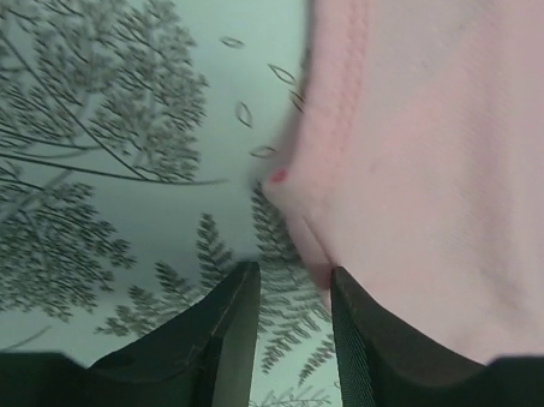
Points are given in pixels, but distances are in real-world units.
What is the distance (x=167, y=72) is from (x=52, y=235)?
5.5 cm

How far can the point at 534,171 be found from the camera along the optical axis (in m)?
0.156

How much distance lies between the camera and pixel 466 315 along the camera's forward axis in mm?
188

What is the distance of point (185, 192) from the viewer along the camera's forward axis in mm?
131

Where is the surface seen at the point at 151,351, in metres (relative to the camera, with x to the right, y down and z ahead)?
(-0.020, 0.025, 0.080)

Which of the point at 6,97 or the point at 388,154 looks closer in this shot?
the point at 6,97

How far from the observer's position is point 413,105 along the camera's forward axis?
5.27 inches

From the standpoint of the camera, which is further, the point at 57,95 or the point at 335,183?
the point at 335,183

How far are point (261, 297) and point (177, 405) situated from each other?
4.12 inches

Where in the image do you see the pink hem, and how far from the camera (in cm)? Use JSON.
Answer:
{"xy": [335, 143], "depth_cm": 13.3}

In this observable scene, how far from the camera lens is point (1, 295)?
135mm

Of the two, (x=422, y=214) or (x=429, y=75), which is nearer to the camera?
(x=429, y=75)

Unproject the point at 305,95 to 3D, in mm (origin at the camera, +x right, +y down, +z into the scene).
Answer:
(9, -28, 124)

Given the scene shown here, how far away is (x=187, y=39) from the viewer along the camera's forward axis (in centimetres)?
11.0

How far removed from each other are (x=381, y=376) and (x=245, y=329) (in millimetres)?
55

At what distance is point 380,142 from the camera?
137 millimetres

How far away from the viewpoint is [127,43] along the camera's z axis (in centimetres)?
10.8

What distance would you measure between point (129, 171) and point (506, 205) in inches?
4.91
